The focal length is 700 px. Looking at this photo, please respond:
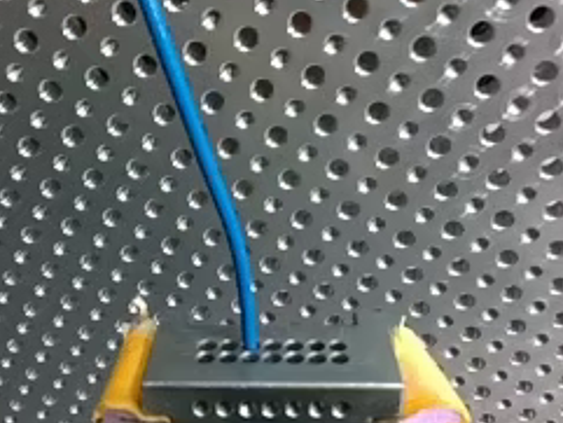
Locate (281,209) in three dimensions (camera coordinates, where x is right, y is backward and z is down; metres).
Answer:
(0.000, -0.300, -0.001)

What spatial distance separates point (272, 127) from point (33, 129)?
0.097 m

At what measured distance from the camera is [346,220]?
300 millimetres

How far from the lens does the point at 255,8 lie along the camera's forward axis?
10.04 inches

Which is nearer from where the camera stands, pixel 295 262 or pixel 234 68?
pixel 234 68

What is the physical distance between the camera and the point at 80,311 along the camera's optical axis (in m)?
0.337

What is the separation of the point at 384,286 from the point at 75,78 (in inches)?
6.24

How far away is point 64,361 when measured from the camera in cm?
35.6

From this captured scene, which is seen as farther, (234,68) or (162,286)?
(162,286)

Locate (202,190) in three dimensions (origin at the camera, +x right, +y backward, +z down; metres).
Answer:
(-0.034, -0.296, -0.009)

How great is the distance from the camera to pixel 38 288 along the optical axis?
0.333m

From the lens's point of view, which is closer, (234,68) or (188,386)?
(188,386)

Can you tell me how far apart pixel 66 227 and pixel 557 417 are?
0.850ft

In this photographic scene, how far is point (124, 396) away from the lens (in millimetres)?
108

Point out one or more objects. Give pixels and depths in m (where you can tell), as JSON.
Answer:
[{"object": "grey connector", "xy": [272, 393], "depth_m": 0.104}, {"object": "blue cable", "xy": [197, 136]}]

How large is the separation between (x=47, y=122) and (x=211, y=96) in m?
0.068

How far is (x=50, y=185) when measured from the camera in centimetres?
30.3

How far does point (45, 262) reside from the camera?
12.67 inches
